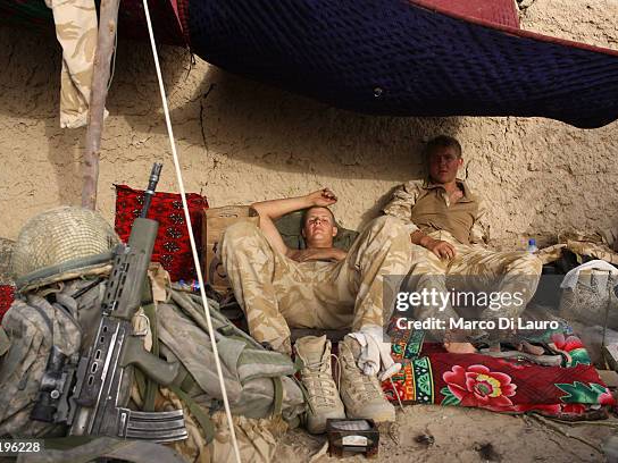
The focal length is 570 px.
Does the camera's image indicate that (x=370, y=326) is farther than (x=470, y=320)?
No

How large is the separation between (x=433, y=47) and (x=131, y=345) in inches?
73.6

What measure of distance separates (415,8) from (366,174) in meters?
1.57

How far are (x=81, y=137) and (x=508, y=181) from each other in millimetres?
2859

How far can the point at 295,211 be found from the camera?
3418 mm

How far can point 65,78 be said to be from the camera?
8.12 feet

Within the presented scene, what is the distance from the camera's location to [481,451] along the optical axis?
2006 millimetres

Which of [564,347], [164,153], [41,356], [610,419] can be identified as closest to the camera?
[41,356]

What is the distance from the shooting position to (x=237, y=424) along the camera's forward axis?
1814 mm

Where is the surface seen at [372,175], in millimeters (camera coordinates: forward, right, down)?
(3912, 438, -390)

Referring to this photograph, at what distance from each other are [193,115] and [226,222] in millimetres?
809

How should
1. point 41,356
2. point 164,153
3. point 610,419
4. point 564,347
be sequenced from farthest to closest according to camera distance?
point 164,153, point 564,347, point 610,419, point 41,356

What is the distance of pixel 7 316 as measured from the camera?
156 centimetres

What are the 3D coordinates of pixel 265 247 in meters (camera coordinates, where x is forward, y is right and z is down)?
(2.66, -0.20, 0.08)

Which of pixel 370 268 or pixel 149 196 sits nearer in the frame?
pixel 149 196

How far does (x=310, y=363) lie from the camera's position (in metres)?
2.28

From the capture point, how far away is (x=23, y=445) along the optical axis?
1.32 m

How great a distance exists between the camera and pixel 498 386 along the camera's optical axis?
7.87ft

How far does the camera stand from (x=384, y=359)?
7.61 feet

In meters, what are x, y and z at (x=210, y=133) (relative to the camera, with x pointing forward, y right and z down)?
(3.61, -0.63, -0.63)

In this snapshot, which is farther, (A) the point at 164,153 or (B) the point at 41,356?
(A) the point at 164,153

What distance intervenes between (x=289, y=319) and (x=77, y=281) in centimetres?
132

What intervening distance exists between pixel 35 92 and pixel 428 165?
2465 mm
